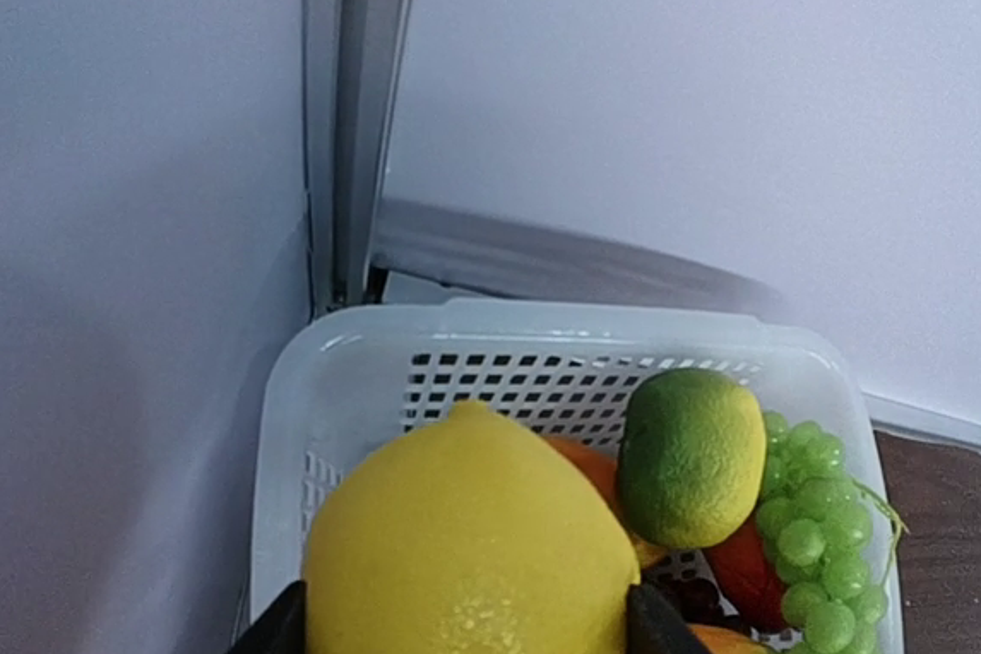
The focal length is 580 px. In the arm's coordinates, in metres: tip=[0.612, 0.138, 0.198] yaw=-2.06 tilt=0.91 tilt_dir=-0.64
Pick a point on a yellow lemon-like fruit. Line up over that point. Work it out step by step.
Yellow lemon-like fruit: at (469, 564)
Spot straight below the gripper: (469, 615)
Offset right in the picture ≈ -0.005 m
Offset up in the picture ≈ 0.009 m
Picture right, in the arm's axes = (cos(yaw), sin(yaw)) = (cos(-2.06), sin(-2.06)) = (-0.470, -0.883)
Picture up, in the arm's axes = (-sin(yaw), cos(yaw)) = (0.883, -0.470)
Move = offset right × picture right + offset up × picture up = -0.005 × (-0.470, -0.883) + 0.009 × (0.883, -0.470) = (0.010, 0.000) m
New position = tip + move = (0.612, 0.138) + (0.010, 0.000) = (0.622, 0.138) m
Length of the move = √(0.010² + 0.000²) = 0.010 m
Lined up before the move (within 0.02 m)? 0.010 < 0.02, so yes
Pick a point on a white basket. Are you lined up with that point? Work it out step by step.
White basket: at (374, 372)
Spot straight below the gripper: (469, 615)
Offset right in the picture ≈ -0.018 m
Offset up in the picture ≈ 0.082 m
Picture right, in the arm's axes = (cos(yaw), sin(yaw)) = (cos(-2.06), sin(-2.06)) = (-0.470, -0.883)
Picture up, in the arm's axes = (-sin(yaw), cos(yaw)) = (0.883, -0.470)
Move = offset right × picture right + offset up × picture up = -0.018 × (-0.470, -0.883) + 0.082 × (0.883, -0.470) = (0.081, -0.023) m
New position = tip + move = (0.612, 0.138) + (0.081, -0.023) = (0.693, 0.115) m
Length of the move = √(0.081² + (-0.023)²) = 0.084 m
Lined up (within 0.02 m)? 0.084 ≥ 0.02, so no
